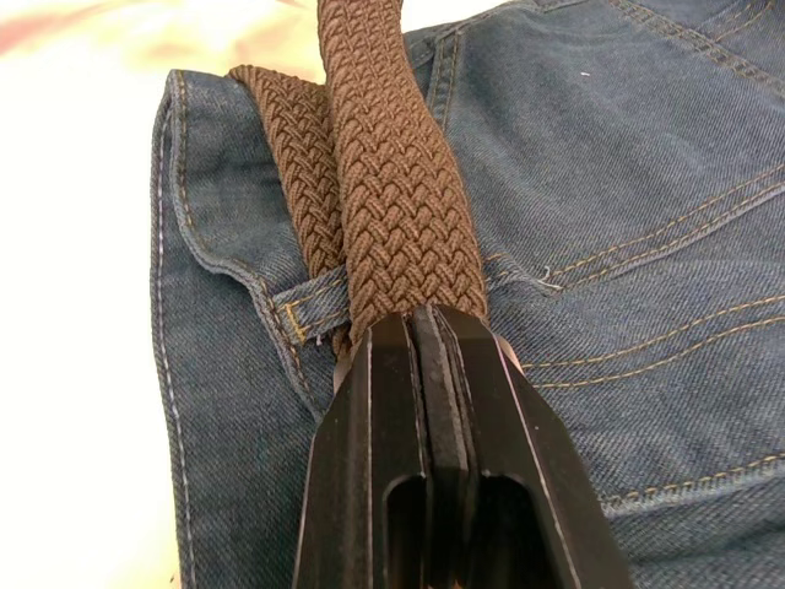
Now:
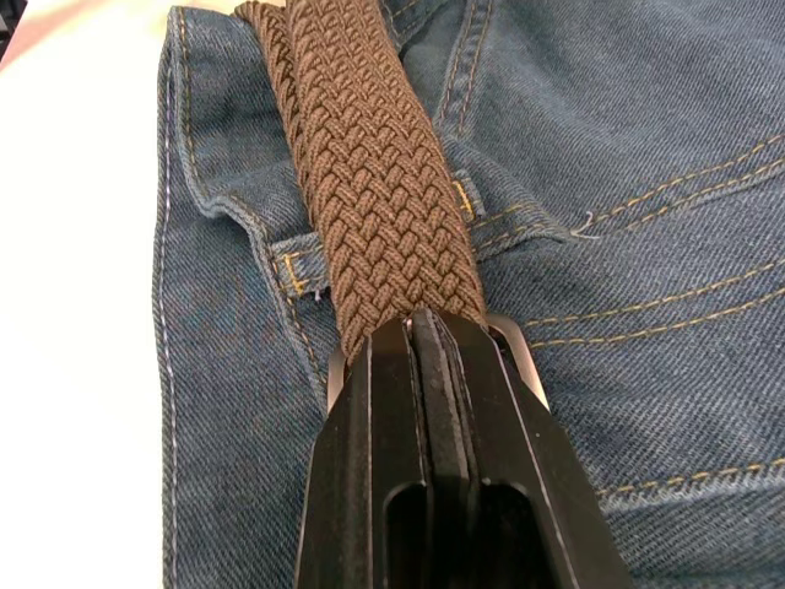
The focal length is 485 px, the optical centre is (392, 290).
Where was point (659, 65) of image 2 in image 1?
[594, 147]
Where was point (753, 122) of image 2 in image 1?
[667, 202]
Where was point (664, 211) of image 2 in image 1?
[604, 272]
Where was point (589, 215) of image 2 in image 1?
[547, 269]
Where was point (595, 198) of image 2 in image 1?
[550, 257]
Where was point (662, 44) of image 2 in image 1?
[597, 131]
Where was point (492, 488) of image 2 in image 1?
on the gripper
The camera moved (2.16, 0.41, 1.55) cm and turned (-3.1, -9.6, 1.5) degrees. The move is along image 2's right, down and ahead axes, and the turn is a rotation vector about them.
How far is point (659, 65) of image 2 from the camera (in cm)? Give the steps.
Match in image 1: (594, 147)
Lens distortion: small
Without the rotation = (594, 147) rotated by (3.1, 9.6, -1.5) degrees = (698, 96)
Parallax in x = 698 - 659 = 39 px
Pixels from centre = 698 - 392 = 306 px
Depth = (focal length * move right - pixels from centre * move ahead) / parallax = (485 * 2.16 - 306 * 1.55) / 39 = (1047.6 - 474.3) / 39 = 573.3 / 39 = 14.7 cm
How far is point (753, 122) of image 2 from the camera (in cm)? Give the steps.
Match in image 1: (667, 202)
Lens distortion: small
Without the rotation = (667, 202) rotated by (3.1, 9.6, -1.5) degrees = (788, 153)
Parallax in x = 788 - 753 = 35 px
Pixels from centre = 788 - 392 = 396 px
Depth = (focal length * move right - pixels from centre * move ahead) / parallax = (485 * 2.16 - 396 * 1.55) / 35 = (1047.6 - 613.8) / 35 = 433.8 / 35 = 12.4 cm
